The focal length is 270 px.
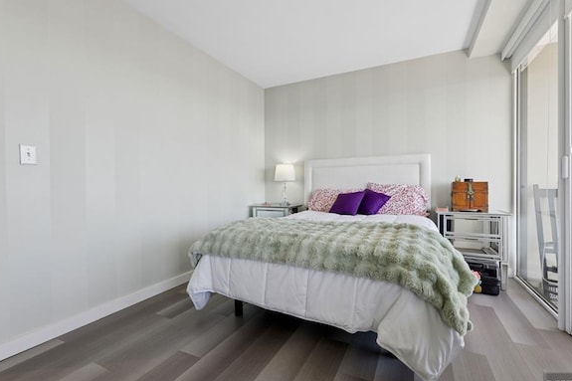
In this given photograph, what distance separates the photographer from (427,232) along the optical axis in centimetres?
176

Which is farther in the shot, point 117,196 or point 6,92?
point 117,196

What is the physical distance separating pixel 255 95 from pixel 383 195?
2.39 metres

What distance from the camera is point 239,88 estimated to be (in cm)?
364

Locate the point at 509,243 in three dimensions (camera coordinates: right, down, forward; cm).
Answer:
(240, 56, 283)

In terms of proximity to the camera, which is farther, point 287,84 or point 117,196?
point 287,84

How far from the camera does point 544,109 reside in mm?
2254

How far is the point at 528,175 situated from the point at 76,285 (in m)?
4.03

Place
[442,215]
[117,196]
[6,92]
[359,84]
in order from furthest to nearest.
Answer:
1. [359,84]
2. [442,215]
3. [117,196]
4. [6,92]

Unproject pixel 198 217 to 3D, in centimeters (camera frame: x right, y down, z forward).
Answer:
(-97, 30, 296)

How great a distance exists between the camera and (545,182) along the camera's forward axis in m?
2.20

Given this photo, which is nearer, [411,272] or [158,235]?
[411,272]

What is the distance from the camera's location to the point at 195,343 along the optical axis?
66.6 inches

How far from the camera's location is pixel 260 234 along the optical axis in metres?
1.78

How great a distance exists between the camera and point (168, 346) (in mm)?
1663

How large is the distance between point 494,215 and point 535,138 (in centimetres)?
79

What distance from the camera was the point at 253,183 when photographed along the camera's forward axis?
397 centimetres

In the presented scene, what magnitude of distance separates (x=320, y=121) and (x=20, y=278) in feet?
11.1

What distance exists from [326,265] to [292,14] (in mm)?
2232

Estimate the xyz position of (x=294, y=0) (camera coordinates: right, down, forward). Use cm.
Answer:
(8, -161, 223)

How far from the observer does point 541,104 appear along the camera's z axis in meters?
2.31

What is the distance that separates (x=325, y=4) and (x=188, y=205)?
2312mm

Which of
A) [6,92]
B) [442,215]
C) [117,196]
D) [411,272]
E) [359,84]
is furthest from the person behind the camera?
[359,84]
